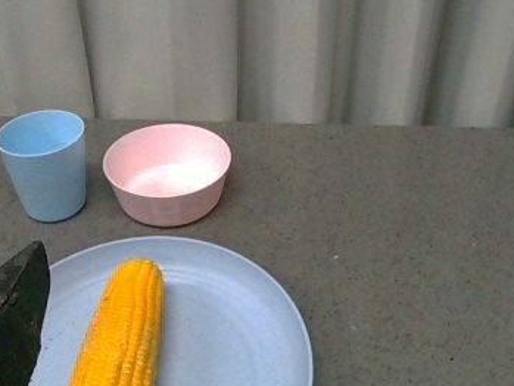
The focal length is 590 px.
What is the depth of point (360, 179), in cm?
60.1
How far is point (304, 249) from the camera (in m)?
0.508
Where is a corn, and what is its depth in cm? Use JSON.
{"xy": [114, 361], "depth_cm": 35.3}
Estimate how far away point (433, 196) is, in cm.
57.2
